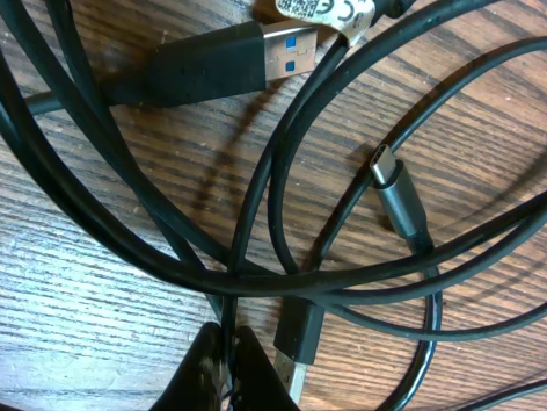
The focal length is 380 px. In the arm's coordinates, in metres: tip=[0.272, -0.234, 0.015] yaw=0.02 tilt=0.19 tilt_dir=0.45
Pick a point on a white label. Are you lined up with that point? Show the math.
White label: pixel (355, 21)
Going straight down, the gripper lands at: (216, 294)
Error right in the image ≈ 0.032 m
Error up in the image ≈ 0.075 m
Image right, in the arm's axes = (cos(yaw), sin(yaw)) = (cos(0.02), sin(0.02)) = (1.000, 0.020)
Image up, in the arm's axes = (-sin(yaw), cos(yaw)) = (-0.020, 1.000)
Move = error right · image right + error up · image up = 0.032 · (1.000, 0.020) + 0.075 · (-0.020, 1.000) = (0.030, 0.076) m
Goal = tip + move = (0.272, -0.234) + (0.030, 0.076) = (0.302, -0.158) m
Distance to move = √(0.030² + 0.076²) = 0.082 m
Lined up (within 0.02 m)? 0.082 ≥ 0.02, so no
